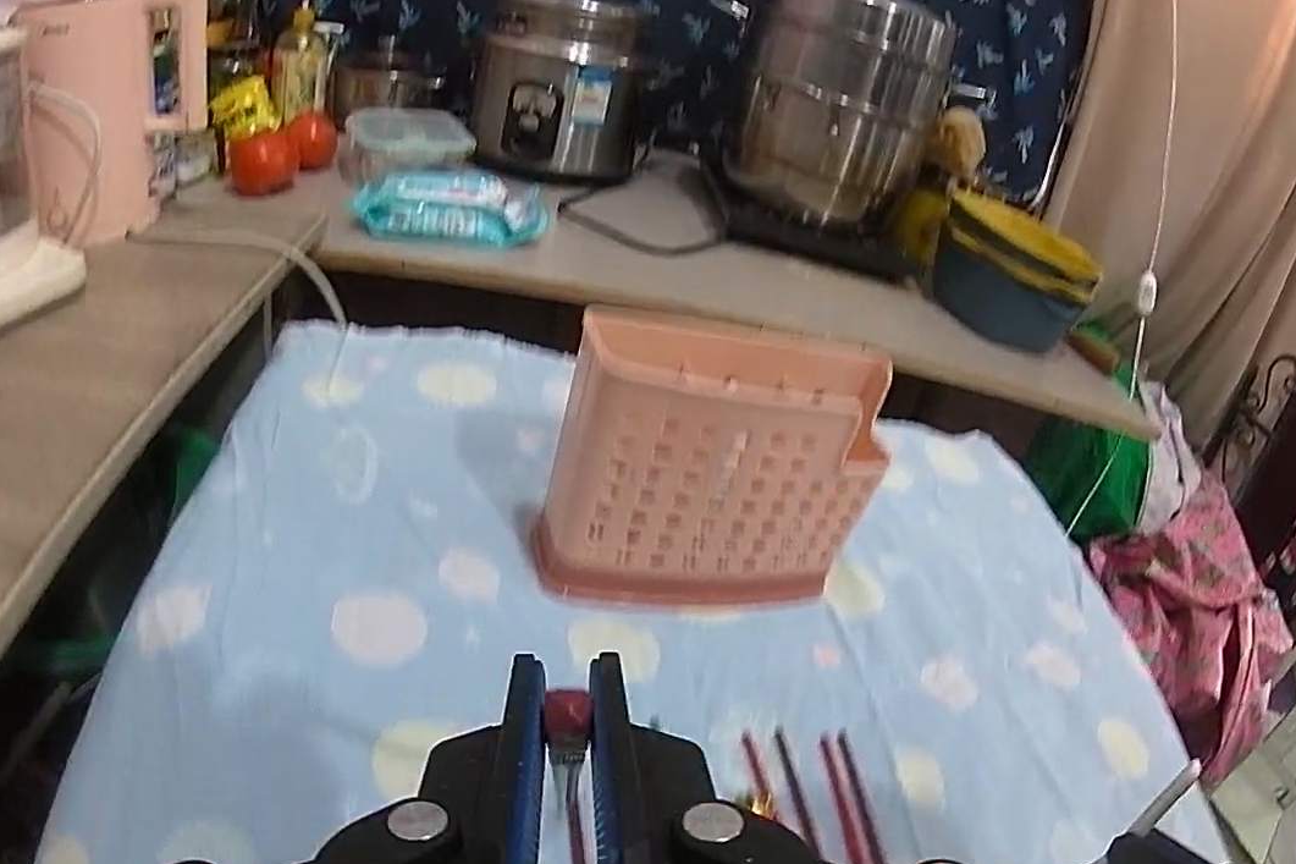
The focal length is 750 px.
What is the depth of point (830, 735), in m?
0.37
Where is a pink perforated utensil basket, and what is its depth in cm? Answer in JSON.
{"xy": [717, 466], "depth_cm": 37.2}
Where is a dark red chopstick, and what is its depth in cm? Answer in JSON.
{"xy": [853, 841], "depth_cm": 32.2}
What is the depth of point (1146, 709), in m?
0.42
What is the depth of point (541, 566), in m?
0.43
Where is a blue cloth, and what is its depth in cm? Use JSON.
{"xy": [336, 610], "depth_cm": 37.6}
